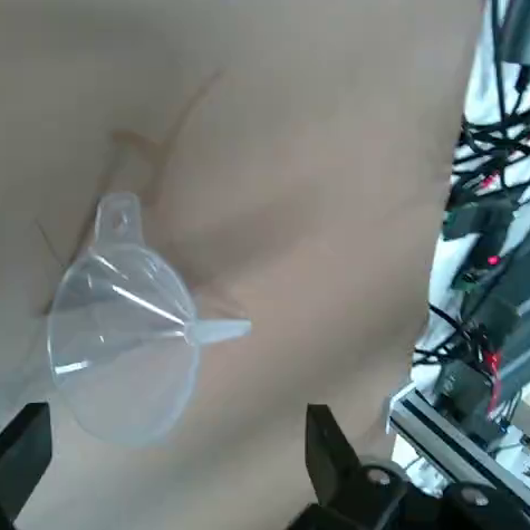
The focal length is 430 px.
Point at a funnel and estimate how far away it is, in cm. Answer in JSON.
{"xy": [126, 331], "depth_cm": 24.8}
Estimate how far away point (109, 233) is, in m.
0.212
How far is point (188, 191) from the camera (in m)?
0.223
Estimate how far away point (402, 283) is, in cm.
39.2
